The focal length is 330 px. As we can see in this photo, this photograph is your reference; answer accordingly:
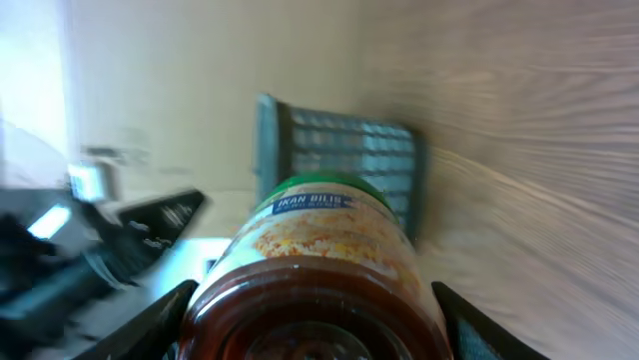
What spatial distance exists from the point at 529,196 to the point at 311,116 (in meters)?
0.301

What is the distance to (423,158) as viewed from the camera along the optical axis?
55.6cm

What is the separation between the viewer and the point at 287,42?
0.852 meters

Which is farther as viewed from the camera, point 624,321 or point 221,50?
point 221,50

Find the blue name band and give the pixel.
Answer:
(315,203)

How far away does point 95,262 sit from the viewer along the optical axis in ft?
1.147

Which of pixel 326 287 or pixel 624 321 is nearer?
pixel 326 287

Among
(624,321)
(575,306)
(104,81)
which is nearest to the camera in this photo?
(624,321)

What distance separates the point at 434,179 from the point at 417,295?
504mm

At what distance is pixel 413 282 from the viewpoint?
76mm

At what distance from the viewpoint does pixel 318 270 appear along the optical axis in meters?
0.069

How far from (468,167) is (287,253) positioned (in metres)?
0.459

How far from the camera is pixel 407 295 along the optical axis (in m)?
0.071

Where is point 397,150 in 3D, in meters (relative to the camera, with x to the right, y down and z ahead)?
(0.132, -0.046, 0.528)

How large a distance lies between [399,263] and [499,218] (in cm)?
40.3

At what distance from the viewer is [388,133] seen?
0.530 meters

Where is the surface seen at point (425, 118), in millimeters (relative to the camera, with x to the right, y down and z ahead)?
(192, -106, 569)

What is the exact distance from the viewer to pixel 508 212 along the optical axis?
40.4 centimetres
